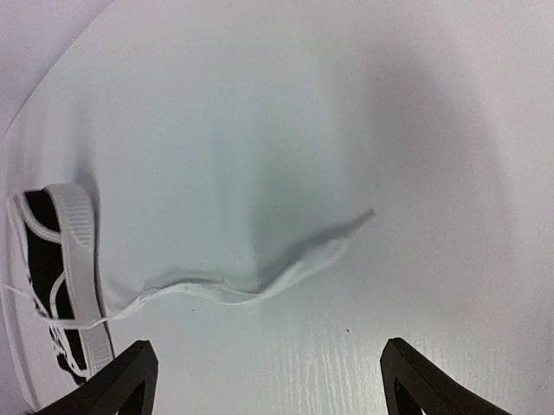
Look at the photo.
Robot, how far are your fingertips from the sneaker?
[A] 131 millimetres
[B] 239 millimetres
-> B
